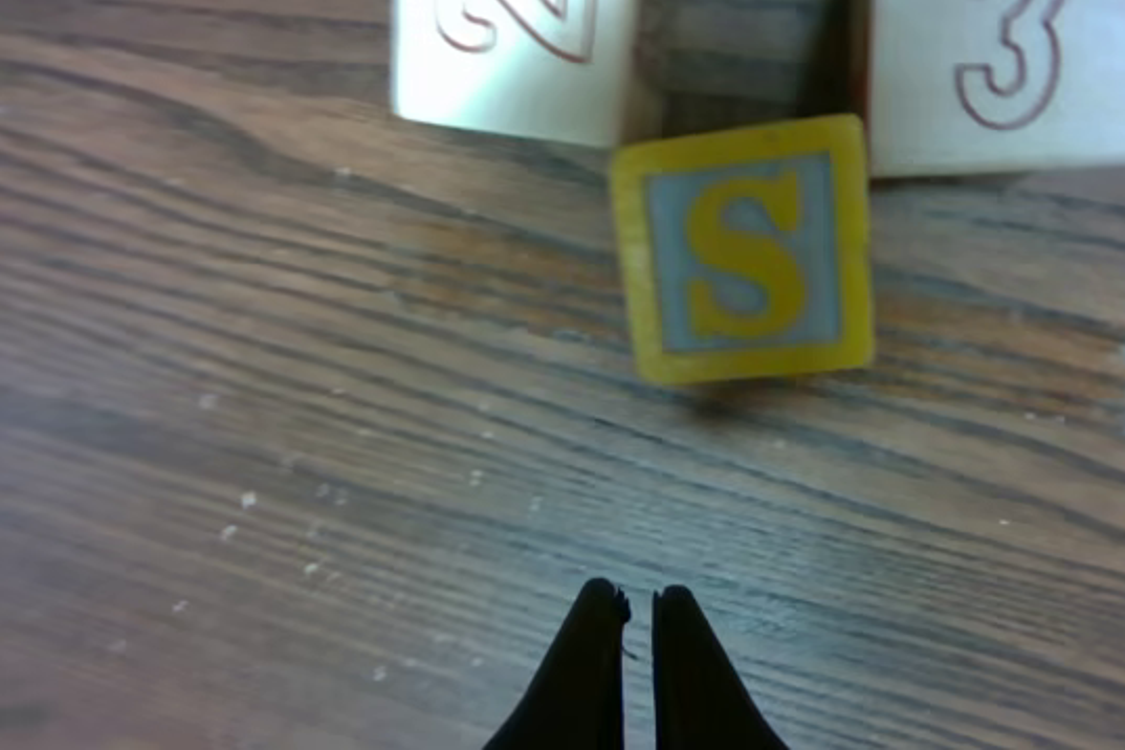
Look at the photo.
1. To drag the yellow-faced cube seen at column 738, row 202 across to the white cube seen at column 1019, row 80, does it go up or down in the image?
up
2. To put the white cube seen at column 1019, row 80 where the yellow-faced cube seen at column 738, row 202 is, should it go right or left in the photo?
left
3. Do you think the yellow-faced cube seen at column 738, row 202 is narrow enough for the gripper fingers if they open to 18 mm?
no
